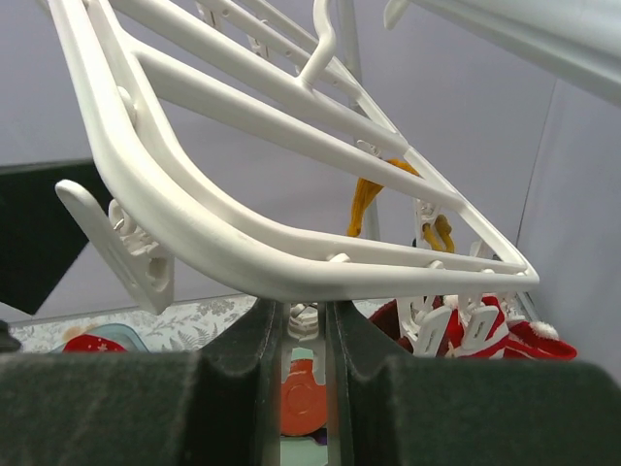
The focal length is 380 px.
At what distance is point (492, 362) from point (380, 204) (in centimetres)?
65.5

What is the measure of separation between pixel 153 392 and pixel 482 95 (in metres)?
0.633

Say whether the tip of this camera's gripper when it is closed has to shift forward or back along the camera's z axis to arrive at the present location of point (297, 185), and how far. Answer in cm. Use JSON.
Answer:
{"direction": "forward", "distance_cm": 50.6}

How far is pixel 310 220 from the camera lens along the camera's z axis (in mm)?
702

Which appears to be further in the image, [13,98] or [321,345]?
[13,98]

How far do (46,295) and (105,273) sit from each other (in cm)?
71.0

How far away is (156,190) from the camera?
7.9 centimetres

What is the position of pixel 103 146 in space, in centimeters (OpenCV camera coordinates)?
(-4.7, -2.0, 8.5)

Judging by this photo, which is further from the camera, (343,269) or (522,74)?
(522,74)

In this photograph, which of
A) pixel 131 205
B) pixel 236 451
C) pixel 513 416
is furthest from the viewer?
pixel 131 205

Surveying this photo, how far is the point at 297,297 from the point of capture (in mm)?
97

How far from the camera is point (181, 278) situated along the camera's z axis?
2.580 feet

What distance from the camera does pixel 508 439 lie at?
0.096 ft

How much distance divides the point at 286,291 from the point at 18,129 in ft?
2.255

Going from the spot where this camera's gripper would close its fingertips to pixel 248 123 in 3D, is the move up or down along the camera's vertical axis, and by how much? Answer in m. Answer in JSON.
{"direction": "up", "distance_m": 0.068}

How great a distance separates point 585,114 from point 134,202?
59.0 cm

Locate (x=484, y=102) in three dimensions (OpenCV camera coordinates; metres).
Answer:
(0.260, -0.202, 0.567)

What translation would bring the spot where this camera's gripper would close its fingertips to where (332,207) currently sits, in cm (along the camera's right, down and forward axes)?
(4.0, -7.3, 53.5)

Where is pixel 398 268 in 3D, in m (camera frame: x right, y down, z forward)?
(0.029, 0.010, 0.127)

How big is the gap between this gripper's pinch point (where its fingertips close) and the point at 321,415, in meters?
0.467

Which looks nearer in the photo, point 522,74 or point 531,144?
point 522,74

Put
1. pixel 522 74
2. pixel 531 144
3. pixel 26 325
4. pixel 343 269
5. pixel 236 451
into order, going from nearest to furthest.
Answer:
pixel 236 451, pixel 343 269, pixel 522 74, pixel 531 144, pixel 26 325

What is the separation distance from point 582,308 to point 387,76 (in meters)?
0.436

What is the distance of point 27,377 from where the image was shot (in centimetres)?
3.3

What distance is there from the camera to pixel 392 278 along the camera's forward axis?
0.122 meters

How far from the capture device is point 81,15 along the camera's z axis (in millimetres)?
114

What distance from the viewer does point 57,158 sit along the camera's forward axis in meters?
0.617
